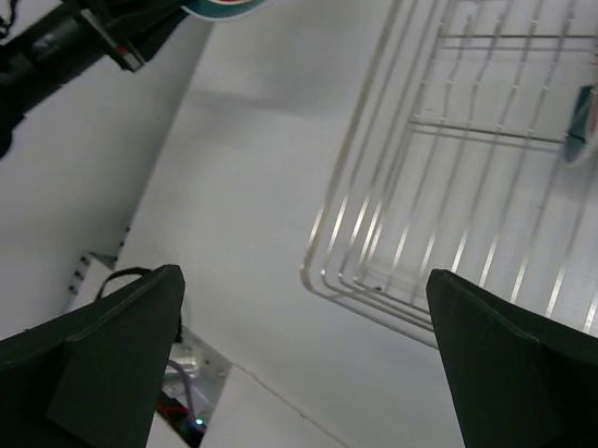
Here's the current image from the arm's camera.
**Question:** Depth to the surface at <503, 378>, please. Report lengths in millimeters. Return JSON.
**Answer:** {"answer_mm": 91}

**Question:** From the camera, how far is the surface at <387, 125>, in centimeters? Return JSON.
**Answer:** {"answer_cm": 52.4}

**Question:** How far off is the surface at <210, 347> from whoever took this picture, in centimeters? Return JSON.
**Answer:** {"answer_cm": 60.6}

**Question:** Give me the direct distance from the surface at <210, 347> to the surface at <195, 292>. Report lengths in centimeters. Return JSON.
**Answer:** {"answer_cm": 8.4}

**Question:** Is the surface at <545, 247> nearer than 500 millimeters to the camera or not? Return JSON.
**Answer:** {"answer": true}

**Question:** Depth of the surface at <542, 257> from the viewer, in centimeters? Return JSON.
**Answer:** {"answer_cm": 39.7}

